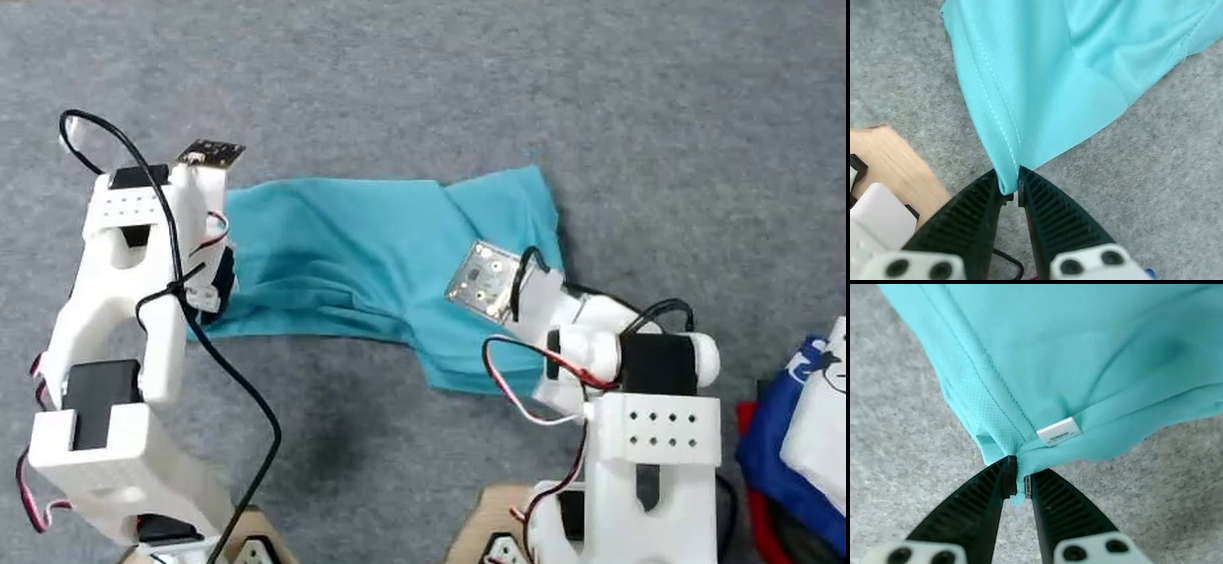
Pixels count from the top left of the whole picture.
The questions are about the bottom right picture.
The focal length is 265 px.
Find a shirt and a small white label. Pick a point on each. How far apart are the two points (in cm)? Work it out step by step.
Shirt: pixel (1082, 360), depth ≈ 11.4 cm
Small white label: pixel (1057, 432), depth ≈ 12.6 cm
Gap in the image plane ≈ 3.2 cm
Depth gap = 12.6 − 11.4 = 1.2 cm
Distance = √(gap in the image plane² + depth gap²) = √(3.2² + 1.2²) = 3.4 cm
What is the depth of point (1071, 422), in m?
0.12
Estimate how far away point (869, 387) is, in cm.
12.2
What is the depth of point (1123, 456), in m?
0.15
